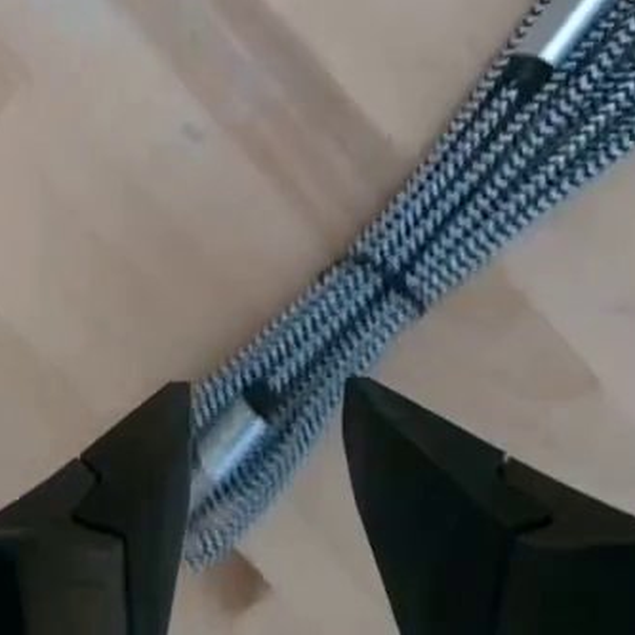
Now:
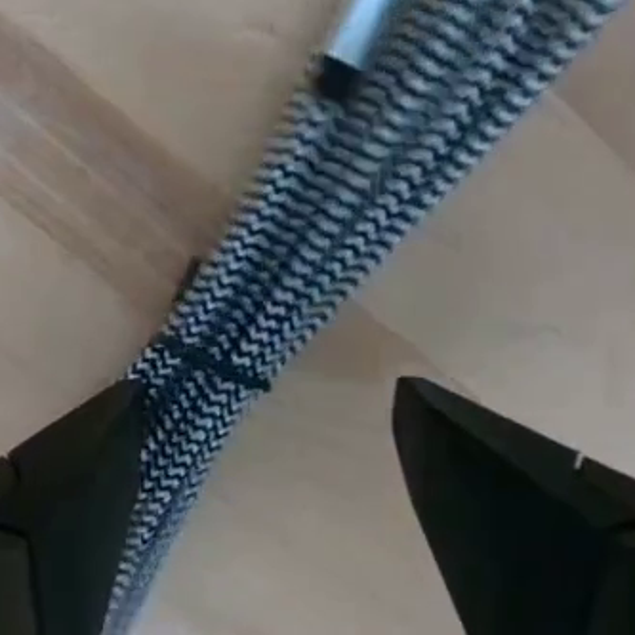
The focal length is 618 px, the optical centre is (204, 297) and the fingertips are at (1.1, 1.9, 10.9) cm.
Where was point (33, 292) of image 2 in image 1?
[243, 216]
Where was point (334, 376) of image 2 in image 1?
[466, 320]
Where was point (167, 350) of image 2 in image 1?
[352, 260]
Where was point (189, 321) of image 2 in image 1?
[365, 250]
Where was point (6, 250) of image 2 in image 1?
[232, 181]
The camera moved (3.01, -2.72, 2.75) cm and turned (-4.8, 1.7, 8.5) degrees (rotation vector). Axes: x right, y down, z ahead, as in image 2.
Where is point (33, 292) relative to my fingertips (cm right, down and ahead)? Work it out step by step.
Same point in image 1: (243, 216)
Lens distortion: small
Without the rotation = (243, 216) rotated by (4.8, -1.7, -8.5) degrees = (209, 159)
Parallax in x = 209 - 33 = 176 px
Pixels from centre = 209 - 204 = 5 px
Depth = (focal length * move right - pixels from centre * move ahead) / parallax = (618 * 3.01 - 5 * 2.75) / 176 = (1860.18 - 13.75) / 176 = 1846.43 / 176 = 10.5 cm
Right of the camera = (x - centre x) * depth / focal length = (33 - 204) * 10.5 / 618 = -2.9 cm
Down from the camera = (y - centre y) * depth / focal length = (292 - 297) * 10.5 / 618 = -0.1 cm
From the fingertips = (right, down, depth) - fingertips = (-2.9, -0.1, 10.5) - (1.1, 1.9, 10.9) = (-4.0, -2.0, -0.4) cm
Between the fingers? no
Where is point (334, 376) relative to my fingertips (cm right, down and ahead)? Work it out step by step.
Same point in image 1: (466, 320)
Lens distortion: small
Without the rotation = (466, 320) rotated by (4.8, -1.7, -8.5) degrees = (442, 231)
Parallax in y = 231 - 376 = -145 px
Pixels from centre = 231 - 297 = -66 px
Depth = (focal length * move down - pixels from centre * move ahead) / parallax = (618 * (-2.72) - (-66) * 2.75) / (-145) = (-1680.96 - (-181.5)) / (-145) = -1499.46 / (-145) = 10.3 cm
Right of the camera = (x - centre x) * depth / focal length = (334 - 204) * 10.3 / 618 = 2.2 cm
Down from the camera = (y - centre y) * depth / focal length = (376 - 297) * 10.3 / 618 = 1.3 cm
From the fingertips = (right, down, depth) - fingertips = (2.2, 1.3, 10.3) - (1.1, 1.9, 10.9) = (1.1, -0.6, -0.6) cm
Between the fingers? yes
